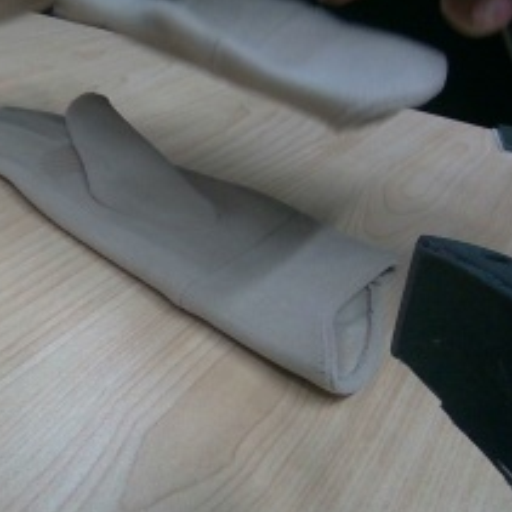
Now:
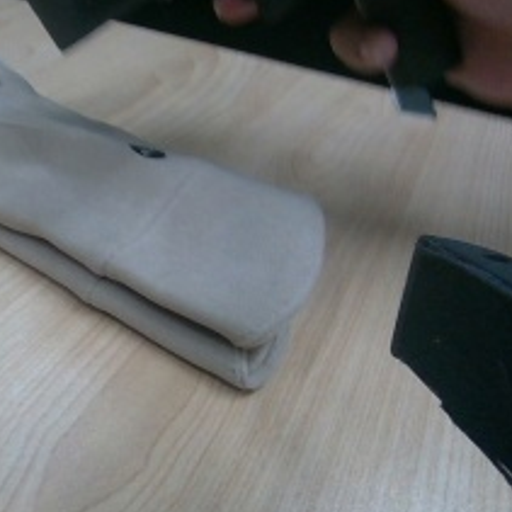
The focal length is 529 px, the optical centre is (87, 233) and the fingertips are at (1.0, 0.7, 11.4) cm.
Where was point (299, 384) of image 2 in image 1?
[388, 403]
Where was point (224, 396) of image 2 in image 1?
[312, 403]
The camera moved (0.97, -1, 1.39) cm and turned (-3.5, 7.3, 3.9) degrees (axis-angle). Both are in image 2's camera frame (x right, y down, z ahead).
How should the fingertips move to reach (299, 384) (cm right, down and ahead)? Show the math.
Match in image 1: (388, 403)
Lens distortion: small
Corrected for the turn = (388, 403) rotated by (3.5, -7.3, -3.9) degrees = (309, 342)
Disparity in y = 342 - 384 = -42 px
Pixels from centre = 342 - 233 = 109 px
Depth = (focal length × move down - pixels from centre × move ahead) / disparity = (529 × (-1) - 109 × 1.39) / (-42) = (-529 - 151.51) / (-42) = -680.51 / (-42) = 16.2 cm
Right of the camera = (x - centre x) × depth / focal length = (299 - 87) × 16.2 / 529 = 6.5 cm
Down from the camera = (y - centre y) × depth / focal length = (384 - 233) × 16.2 / 529 = 4.6 cm
Offset = (right, down, depth) - fingertips = (6.5, 4.6, 16.2) - (1.0, 0.7, 11.4) = (5.5, 3.9, 4.8) cm
Would closing now pinch that exact spot? no
